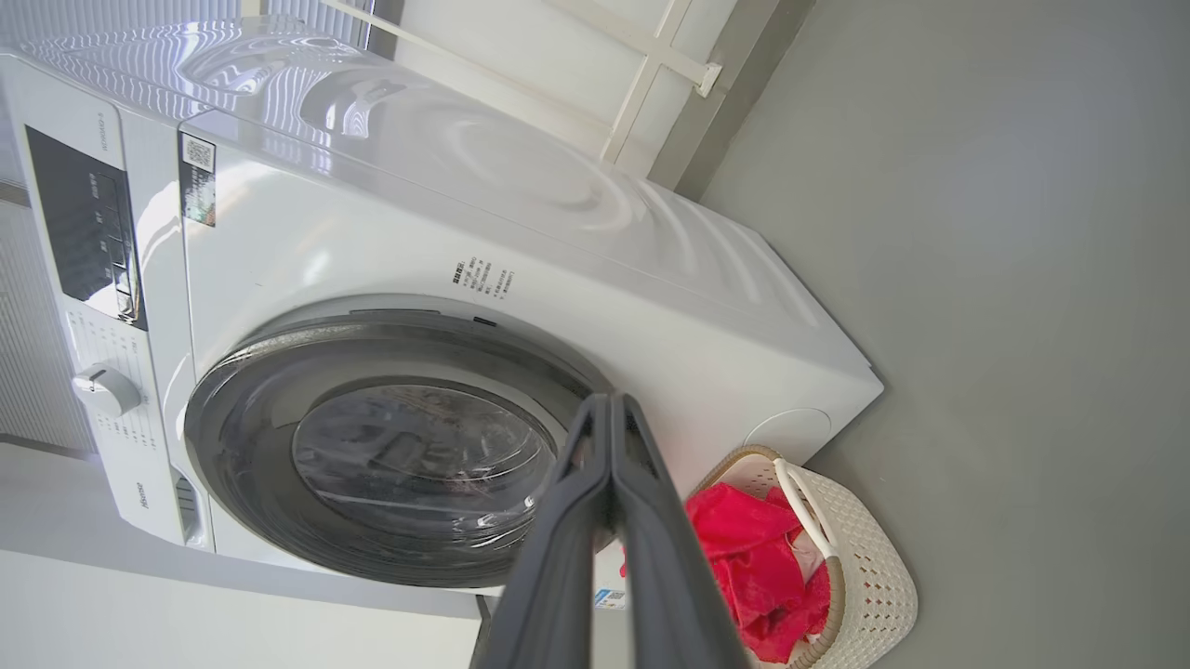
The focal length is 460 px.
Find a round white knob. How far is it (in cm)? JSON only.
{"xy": [104, 389], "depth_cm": 41.2}
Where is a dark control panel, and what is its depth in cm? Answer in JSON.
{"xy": [89, 232], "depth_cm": 34.4}
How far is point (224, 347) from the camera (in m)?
0.408
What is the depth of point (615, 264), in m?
0.461
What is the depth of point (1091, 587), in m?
0.325
